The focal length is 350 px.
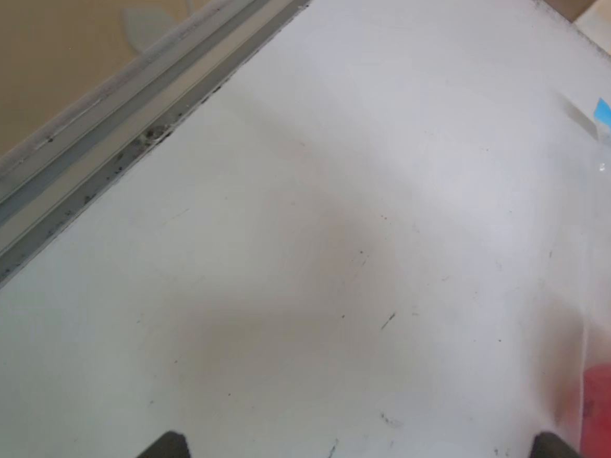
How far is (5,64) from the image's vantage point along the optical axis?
0.20 m

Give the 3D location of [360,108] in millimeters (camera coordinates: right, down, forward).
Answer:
(37, -72, 227)

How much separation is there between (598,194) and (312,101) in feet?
0.73

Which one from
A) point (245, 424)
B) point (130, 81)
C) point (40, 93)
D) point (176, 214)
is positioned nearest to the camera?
point (245, 424)

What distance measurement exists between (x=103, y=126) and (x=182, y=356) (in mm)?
144

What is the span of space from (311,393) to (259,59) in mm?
184

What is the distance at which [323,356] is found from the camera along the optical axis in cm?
16.5

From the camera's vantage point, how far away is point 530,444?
6.34 inches

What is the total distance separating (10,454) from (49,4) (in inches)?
7.44

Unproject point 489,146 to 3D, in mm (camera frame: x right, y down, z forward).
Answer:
(132, -55, 235)

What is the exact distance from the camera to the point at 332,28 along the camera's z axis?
9.84 inches

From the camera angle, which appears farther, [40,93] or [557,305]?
[40,93]

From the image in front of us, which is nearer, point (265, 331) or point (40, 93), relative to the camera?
point (265, 331)

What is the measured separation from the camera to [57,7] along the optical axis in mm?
204

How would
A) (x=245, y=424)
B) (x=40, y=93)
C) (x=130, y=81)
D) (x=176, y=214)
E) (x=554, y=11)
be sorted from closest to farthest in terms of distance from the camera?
(x=245, y=424), (x=176, y=214), (x=40, y=93), (x=130, y=81), (x=554, y=11)

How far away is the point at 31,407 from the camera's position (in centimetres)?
14.5

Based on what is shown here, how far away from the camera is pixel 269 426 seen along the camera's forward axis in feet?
0.49

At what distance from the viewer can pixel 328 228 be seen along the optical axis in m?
0.19

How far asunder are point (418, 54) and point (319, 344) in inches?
8.28

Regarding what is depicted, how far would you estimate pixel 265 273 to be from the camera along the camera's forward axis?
17.7 centimetres

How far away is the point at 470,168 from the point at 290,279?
142 millimetres

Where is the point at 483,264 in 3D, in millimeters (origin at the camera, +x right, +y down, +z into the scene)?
(109, 21, 197)

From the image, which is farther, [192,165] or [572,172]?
[572,172]
